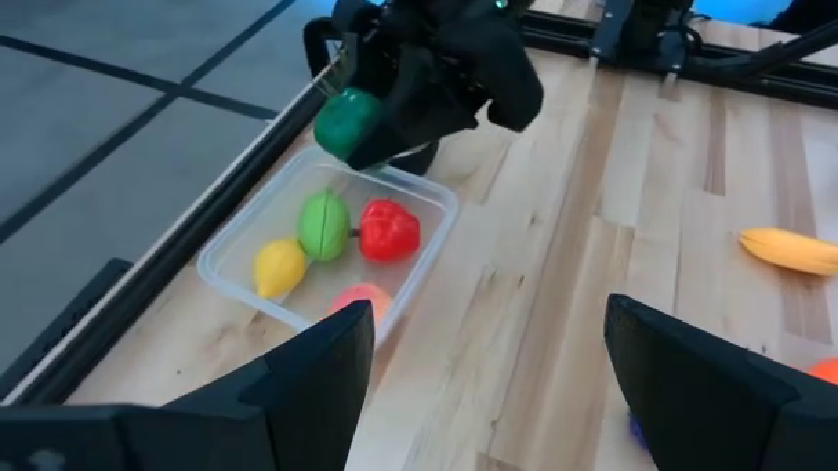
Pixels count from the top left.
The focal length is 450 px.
Estimate how far the tupperware near (227, 268) sits to the left or right of the gripper tips. (Unit: m)
0.195 metres left

How far is the tupperware near (227, 268) from me, looking through this camera? (Unit: m)
0.374 metres

